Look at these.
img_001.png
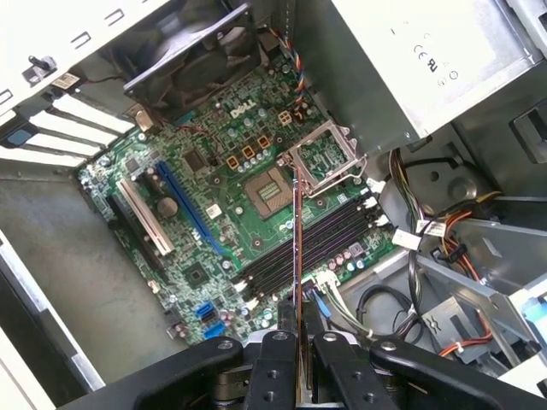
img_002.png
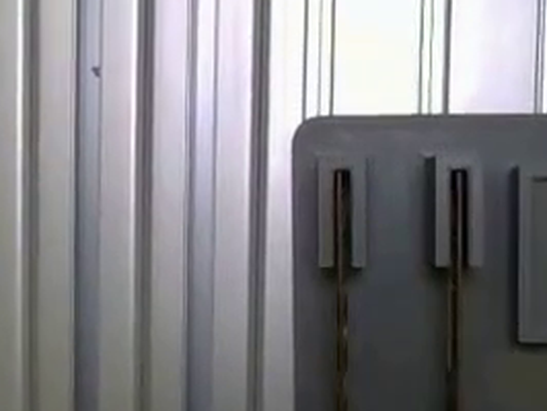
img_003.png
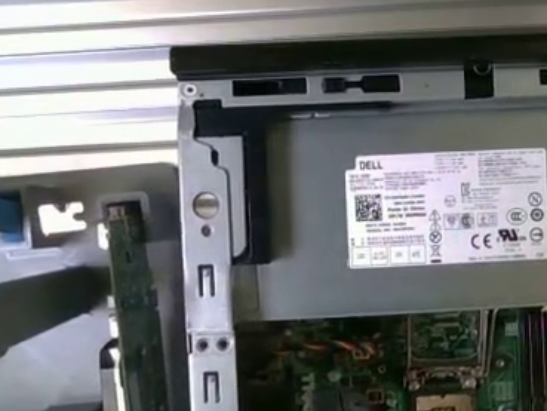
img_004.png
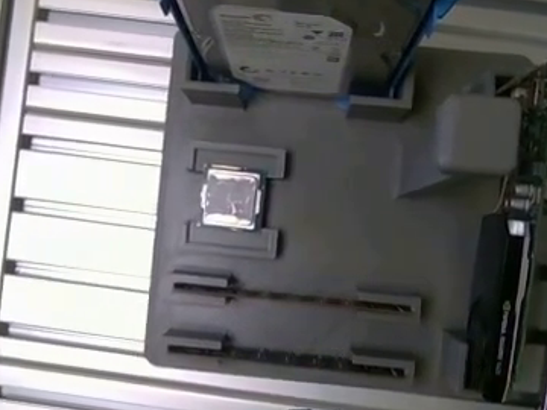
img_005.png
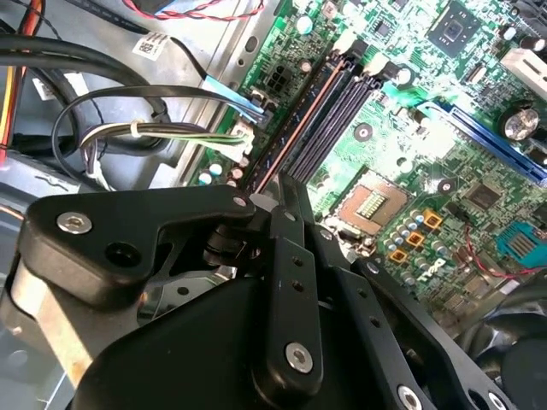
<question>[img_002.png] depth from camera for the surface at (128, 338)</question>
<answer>about 0.280 m</answer>
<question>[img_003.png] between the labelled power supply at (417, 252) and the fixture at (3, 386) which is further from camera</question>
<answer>the fixture</answer>
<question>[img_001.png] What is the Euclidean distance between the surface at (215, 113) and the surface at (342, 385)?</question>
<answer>about 0.298 m</answer>
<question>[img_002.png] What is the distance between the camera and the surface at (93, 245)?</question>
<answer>about 0.282 m</answer>
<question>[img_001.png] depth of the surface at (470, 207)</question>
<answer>about 0.293 m</answer>
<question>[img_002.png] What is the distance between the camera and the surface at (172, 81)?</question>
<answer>about 0.281 m</answer>
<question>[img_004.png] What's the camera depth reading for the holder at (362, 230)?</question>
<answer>about 0.357 m</answer>
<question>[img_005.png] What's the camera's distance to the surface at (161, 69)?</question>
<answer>about 0.205 m</answer>
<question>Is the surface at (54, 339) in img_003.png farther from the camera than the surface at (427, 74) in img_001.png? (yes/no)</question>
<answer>yes</answer>
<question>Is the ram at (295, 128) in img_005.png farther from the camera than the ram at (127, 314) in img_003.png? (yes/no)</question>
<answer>no</answer>
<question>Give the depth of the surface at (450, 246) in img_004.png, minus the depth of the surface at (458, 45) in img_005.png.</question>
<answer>0.165 m</answer>
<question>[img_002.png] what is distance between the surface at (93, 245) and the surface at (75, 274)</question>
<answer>about 0.012 m</answer>
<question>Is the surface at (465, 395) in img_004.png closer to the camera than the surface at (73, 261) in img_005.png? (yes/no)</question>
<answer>no</answer>
